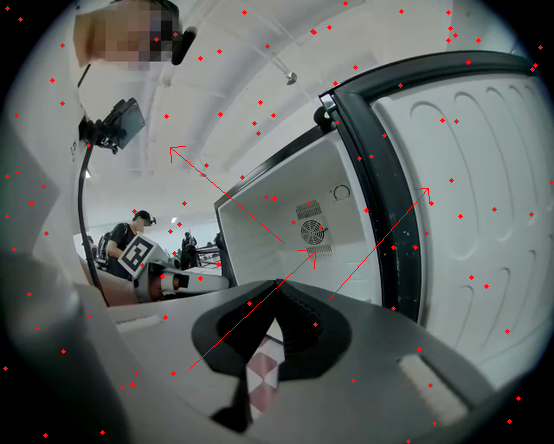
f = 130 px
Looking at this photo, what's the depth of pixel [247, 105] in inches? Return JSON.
{"estimate_in": 92.7}
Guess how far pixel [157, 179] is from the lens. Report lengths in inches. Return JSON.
{"estimate_in": 127.1}
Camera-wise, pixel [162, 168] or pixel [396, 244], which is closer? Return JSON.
{"estimate": "pixel [396, 244]"}
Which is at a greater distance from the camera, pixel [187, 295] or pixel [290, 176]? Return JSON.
{"estimate": "pixel [290, 176]"}
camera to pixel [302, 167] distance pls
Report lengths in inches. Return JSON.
{"estimate_in": 9.5}
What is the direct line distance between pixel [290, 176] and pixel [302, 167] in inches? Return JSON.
{"estimate_in": 1.3}
